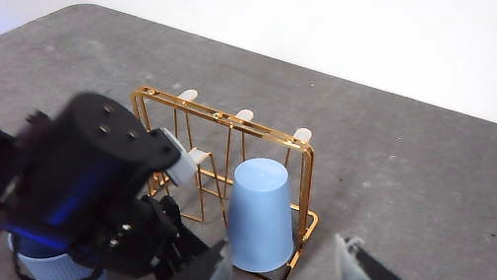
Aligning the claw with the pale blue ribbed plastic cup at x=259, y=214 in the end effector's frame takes 3 centimeters to the left and 14 centimeters down.
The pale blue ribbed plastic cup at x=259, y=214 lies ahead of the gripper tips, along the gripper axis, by 28 centimeters.
